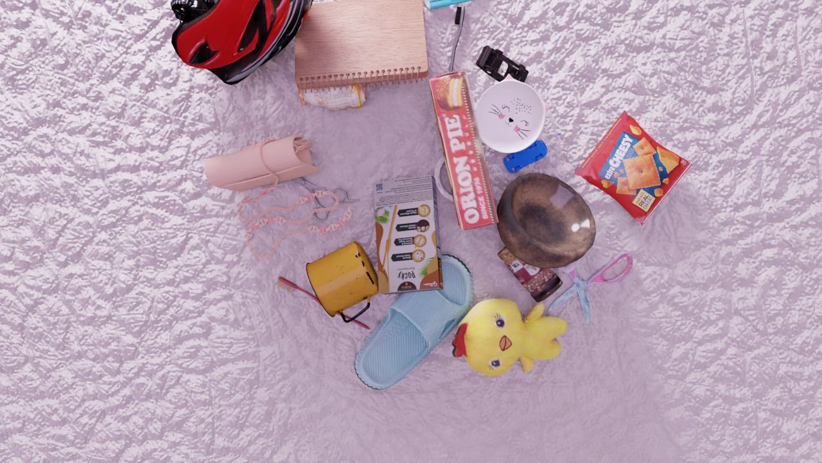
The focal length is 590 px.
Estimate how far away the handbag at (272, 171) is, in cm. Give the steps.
Edges: (266, 139), (321, 234)
Real size ≈ 17.8 cm
Size in the image = sqrt((321 - 266)^2 + (234 - 139)^2) = 110 px
Distance = focal length * real size / size in the image = 590 * 17.8 / 110 = 95.5 cm
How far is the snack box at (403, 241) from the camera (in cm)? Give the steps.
Edges: (401, 178), (410, 292)
Real size ≈ 18.8 cm
Size in the image = sqrt((410 - 401)^2 + (292 - 178)^2) = 114 px
Distance = focal length * real size / size in the image = 590 * 18.8 / 114 = 97.3 cm
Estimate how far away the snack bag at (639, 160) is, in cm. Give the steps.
Edges: (599, 142), (666, 195)
Real size ≈ 14.2 cm
Size in the image = sqrt((666 - 599)^2 + (195 - 142)^2) = 85 px
Distance = focal length * real size / size in the image = 590 * 14.2 / 85 = 98.6 cm
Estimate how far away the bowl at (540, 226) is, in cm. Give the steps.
Edges: (497, 225), (595, 225)
Real size ≈ 15.9 cm
Size in the image = 595 - 497 = 98 px
Distance = focal length * real size / size in the image = 590 * 15.9 / 98 = 95.7 cm
